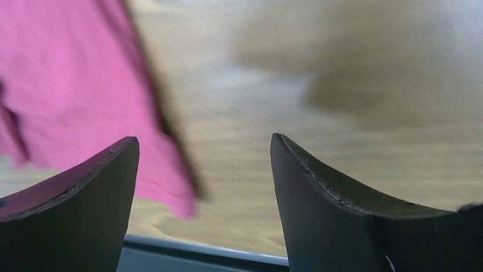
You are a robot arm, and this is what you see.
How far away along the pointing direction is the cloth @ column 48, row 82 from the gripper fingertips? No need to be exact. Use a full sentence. The forward offset of the cloth from the gripper's fingertips along the gripper's axis is 96 mm.
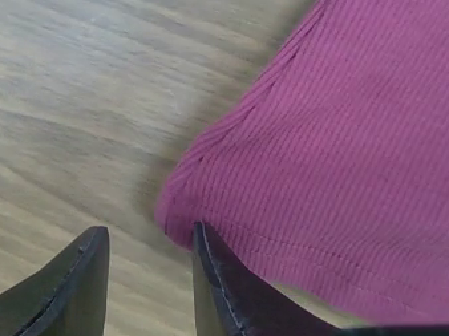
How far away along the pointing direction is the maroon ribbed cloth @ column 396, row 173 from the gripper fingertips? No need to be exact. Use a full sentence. The forward offset of the maroon ribbed cloth from the gripper's fingertips along the gripper's axis is 7 mm.
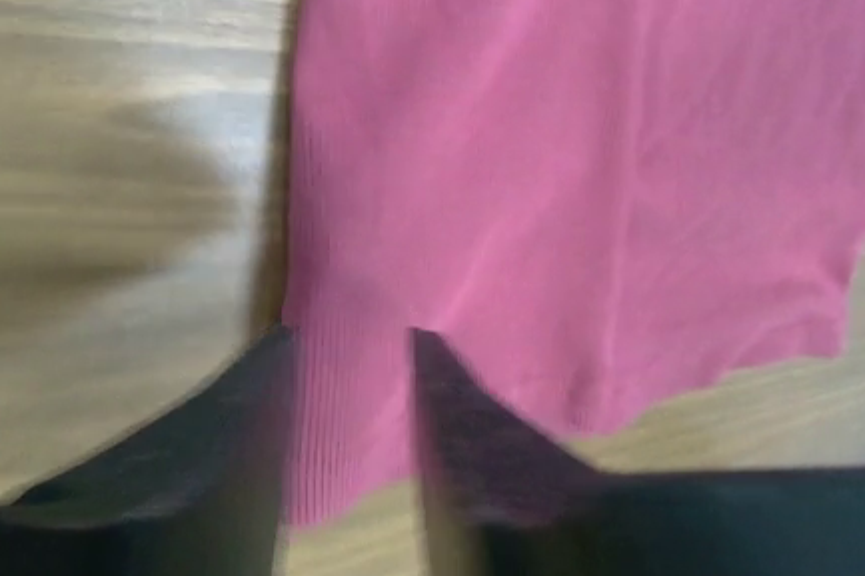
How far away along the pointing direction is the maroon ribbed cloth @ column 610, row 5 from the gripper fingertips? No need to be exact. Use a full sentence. The forward offset of the maroon ribbed cloth from the gripper's fingertips along the gripper's axis is 100 mm.
